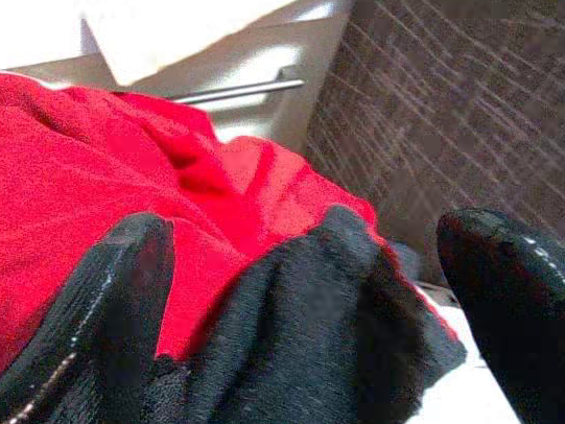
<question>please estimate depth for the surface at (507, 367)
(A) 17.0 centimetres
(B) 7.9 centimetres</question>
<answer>B</answer>
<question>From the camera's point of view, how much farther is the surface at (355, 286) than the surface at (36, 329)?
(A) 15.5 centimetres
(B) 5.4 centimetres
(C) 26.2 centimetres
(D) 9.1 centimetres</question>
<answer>B</answer>
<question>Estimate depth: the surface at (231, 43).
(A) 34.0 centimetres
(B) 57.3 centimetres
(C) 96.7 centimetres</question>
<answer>A</answer>
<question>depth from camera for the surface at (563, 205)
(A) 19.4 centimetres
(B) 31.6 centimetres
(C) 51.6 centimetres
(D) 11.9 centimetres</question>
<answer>A</answer>
